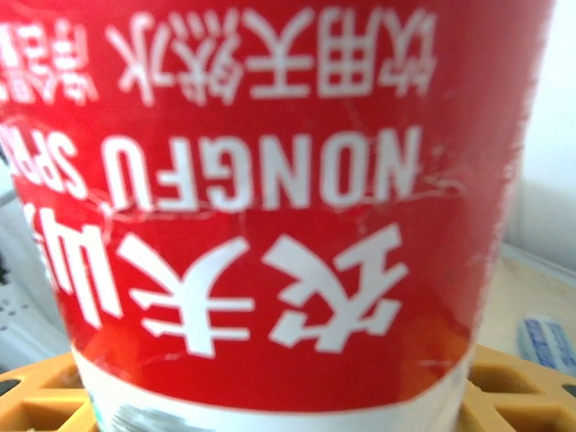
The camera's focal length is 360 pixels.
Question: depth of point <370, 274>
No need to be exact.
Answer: 2 in

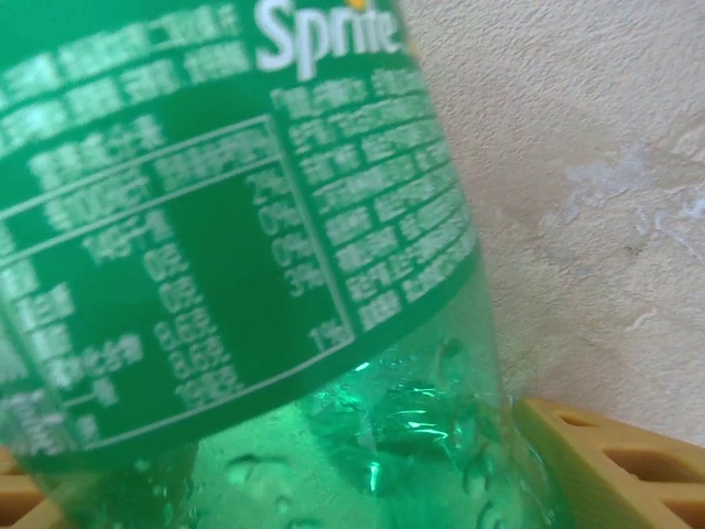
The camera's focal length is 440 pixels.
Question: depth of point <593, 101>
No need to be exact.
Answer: 3 in

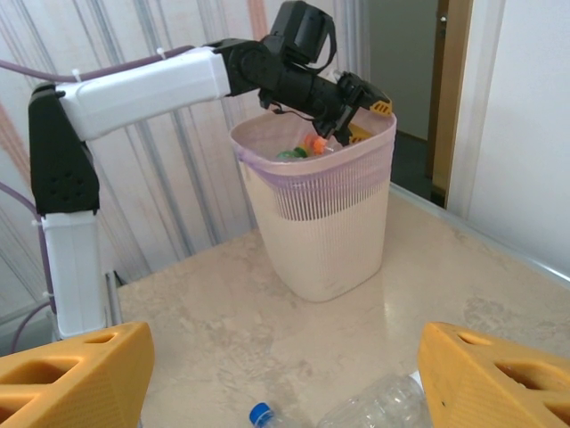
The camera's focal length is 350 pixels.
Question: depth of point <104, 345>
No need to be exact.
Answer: 3 in

